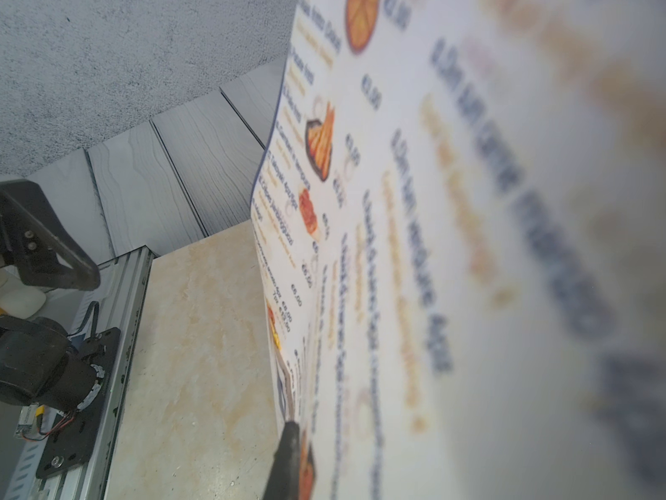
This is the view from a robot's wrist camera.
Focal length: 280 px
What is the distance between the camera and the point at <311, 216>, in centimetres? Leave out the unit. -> 11.3
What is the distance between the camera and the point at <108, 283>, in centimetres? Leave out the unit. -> 51.7
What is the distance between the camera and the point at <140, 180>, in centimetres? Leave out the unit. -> 50.1
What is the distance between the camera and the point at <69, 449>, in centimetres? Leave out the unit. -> 32.0
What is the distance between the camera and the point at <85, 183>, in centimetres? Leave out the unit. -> 47.2
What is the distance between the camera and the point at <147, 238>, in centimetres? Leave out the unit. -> 57.0
